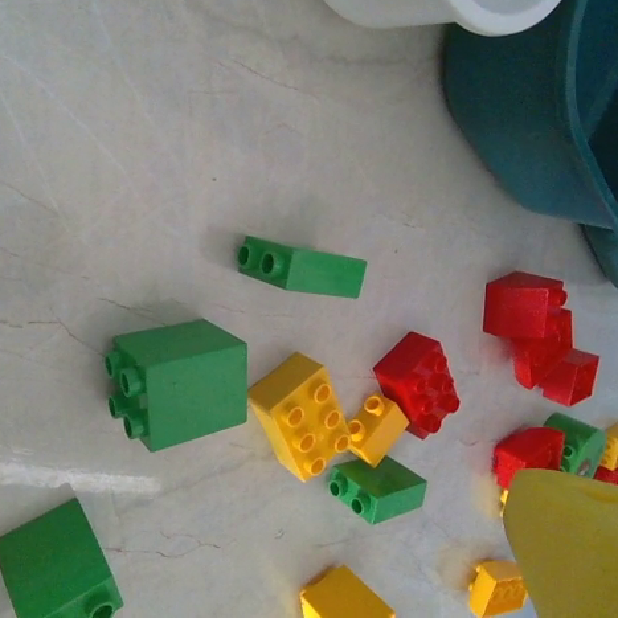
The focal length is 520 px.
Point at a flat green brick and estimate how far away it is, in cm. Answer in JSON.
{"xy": [301, 265], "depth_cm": 18.6}
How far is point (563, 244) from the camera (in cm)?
34.3
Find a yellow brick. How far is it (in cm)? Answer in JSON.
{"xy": [303, 413], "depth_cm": 22.2}
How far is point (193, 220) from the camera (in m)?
0.194
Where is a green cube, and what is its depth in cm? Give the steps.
Position in the image: (179, 381)
Opposite edges: (108, 399), (246, 371)
Size in the image = √((246 − 108)² + (399 − 371)²) = 141 px
Physical size ≈ 5.0 cm
Distance = focal length × physical size / size in the image = 520 × 5.0 / 141 = 18.4 cm
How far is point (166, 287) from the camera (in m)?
0.195
